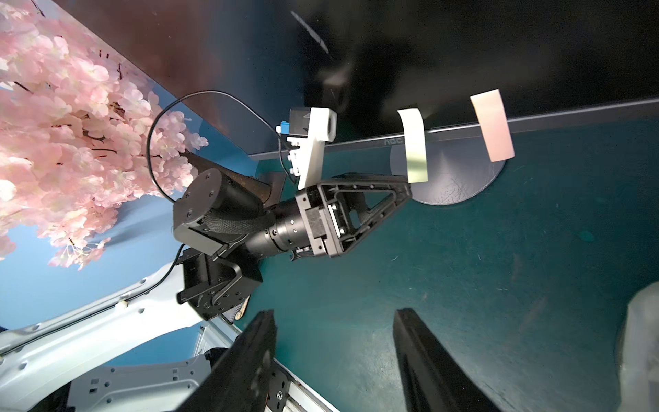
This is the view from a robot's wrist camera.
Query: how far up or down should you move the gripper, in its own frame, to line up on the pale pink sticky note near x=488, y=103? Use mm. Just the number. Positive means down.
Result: -66
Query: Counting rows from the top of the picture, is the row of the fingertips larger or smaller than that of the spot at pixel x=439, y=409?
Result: smaller
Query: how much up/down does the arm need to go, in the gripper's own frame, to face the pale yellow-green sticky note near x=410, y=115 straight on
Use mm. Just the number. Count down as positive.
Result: -52
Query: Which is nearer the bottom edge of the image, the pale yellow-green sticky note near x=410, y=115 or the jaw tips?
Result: the jaw tips
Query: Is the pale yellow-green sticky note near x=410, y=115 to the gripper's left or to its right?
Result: right
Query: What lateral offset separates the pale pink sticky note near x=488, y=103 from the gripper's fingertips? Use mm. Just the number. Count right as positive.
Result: 130
